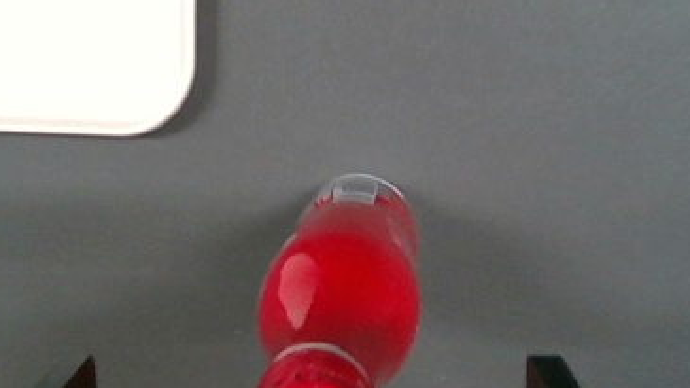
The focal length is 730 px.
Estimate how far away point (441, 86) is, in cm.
32.9
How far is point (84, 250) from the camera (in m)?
0.341
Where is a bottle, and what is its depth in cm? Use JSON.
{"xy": [337, 309], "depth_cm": 19.3}
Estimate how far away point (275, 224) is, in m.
0.337
